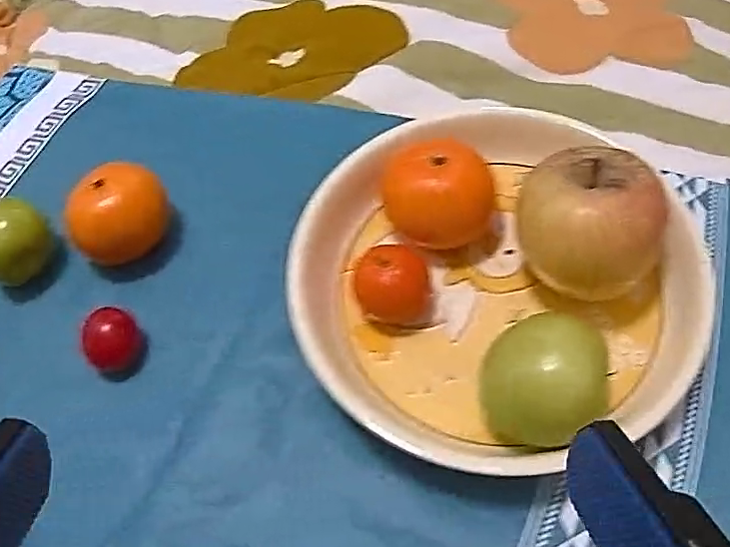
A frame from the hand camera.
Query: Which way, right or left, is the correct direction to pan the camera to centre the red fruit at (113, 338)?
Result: Left
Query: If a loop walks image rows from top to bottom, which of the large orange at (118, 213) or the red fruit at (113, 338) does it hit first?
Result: The large orange
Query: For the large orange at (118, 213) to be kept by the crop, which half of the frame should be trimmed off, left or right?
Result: Right
